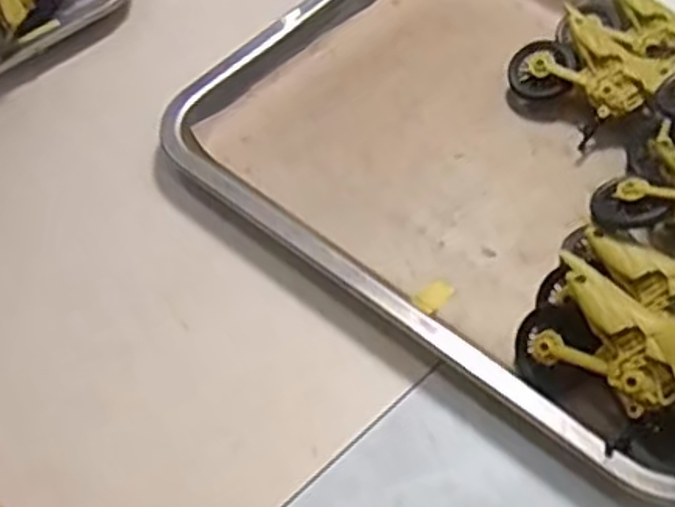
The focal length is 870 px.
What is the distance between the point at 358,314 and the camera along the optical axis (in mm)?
416

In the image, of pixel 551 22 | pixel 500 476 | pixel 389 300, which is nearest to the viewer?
pixel 500 476

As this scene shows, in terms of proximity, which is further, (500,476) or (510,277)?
(510,277)

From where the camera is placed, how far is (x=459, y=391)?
15.60 inches

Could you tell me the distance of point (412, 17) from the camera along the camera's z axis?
54.9cm

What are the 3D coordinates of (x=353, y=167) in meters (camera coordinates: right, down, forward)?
(0.009, -0.047, 0.471)

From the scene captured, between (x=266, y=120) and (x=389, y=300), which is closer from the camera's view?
(x=389, y=300)

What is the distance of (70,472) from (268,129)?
0.21 m

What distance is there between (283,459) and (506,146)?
21.2cm

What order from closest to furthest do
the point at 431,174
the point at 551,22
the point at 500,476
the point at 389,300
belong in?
the point at 500,476
the point at 389,300
the point at 431,174
the point at 551,22

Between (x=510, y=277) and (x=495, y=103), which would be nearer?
(x=510, y=277)

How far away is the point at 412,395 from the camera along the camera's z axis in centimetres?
39.3

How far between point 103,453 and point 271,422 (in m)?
0.08

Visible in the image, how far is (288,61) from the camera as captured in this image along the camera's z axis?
525 mm

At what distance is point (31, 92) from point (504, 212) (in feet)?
1.00

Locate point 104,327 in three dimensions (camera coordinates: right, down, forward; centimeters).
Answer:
(-11.7, 3.7, 44.8)

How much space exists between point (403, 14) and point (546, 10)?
91mm

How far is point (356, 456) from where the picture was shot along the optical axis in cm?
38.0

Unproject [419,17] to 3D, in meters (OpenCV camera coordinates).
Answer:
(0.052, -0.151, 0.549)

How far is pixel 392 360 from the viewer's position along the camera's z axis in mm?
408

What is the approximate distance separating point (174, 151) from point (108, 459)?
0.17 metres

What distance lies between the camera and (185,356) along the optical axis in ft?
1.40

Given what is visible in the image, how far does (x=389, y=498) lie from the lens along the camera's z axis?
1.205ft
